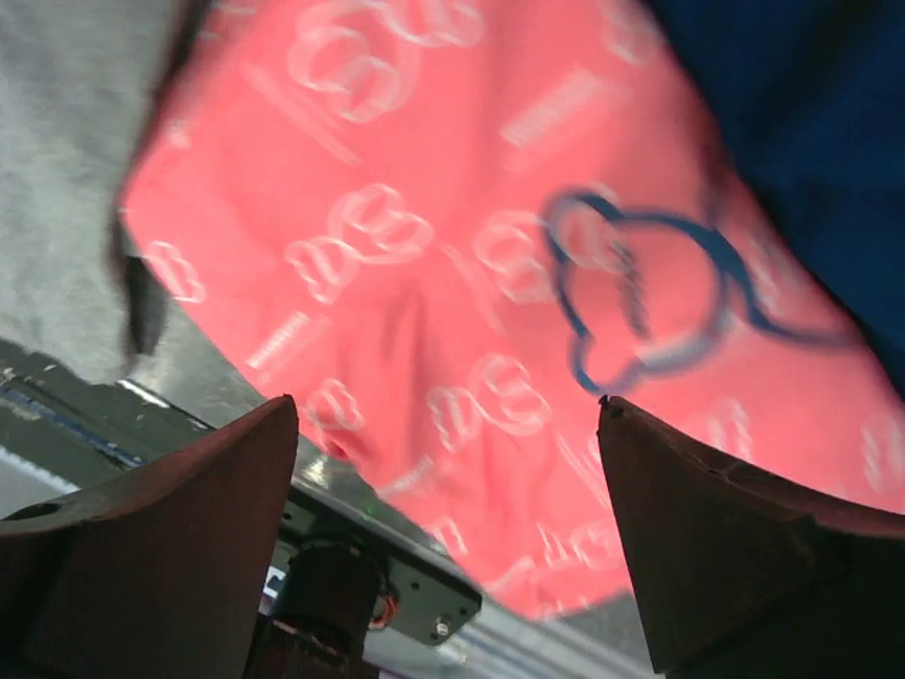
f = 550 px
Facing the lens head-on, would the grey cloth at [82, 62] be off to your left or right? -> right
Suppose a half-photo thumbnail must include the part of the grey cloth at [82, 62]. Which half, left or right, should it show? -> left
